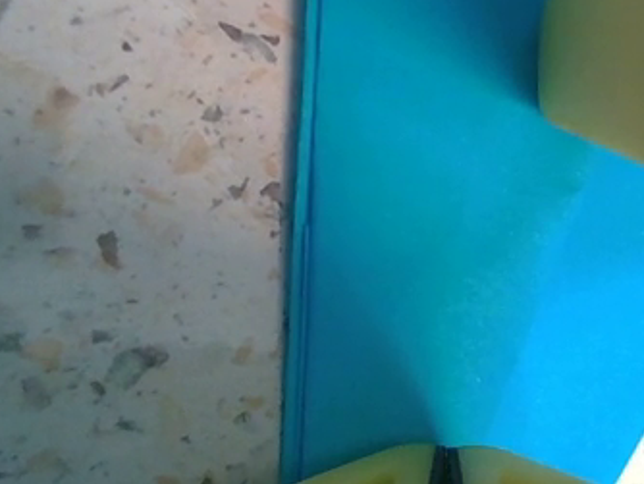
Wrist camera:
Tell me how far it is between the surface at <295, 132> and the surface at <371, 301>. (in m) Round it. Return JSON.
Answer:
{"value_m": 0.02}
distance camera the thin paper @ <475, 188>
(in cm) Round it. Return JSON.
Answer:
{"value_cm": 10}
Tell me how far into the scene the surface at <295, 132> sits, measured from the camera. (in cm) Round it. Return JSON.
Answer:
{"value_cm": 8}
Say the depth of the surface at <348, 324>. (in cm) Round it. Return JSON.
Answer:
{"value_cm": 9}
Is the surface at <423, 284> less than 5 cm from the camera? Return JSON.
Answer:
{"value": false}
